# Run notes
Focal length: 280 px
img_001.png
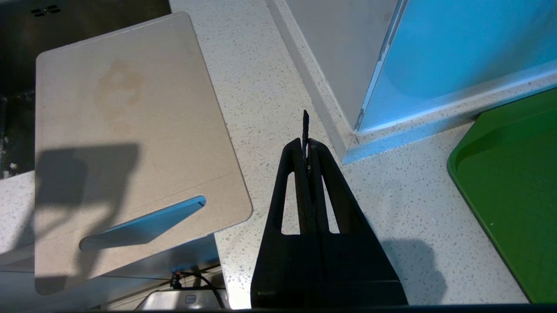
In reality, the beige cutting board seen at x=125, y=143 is 25.0 cm wide.
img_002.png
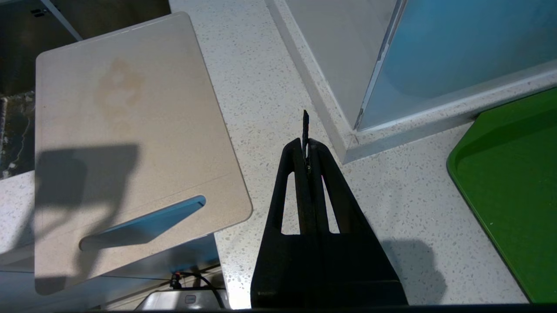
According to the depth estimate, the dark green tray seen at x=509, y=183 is 32.6 cm from the camera.
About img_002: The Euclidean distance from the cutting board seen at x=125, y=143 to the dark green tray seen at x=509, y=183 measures 47.9 cm.
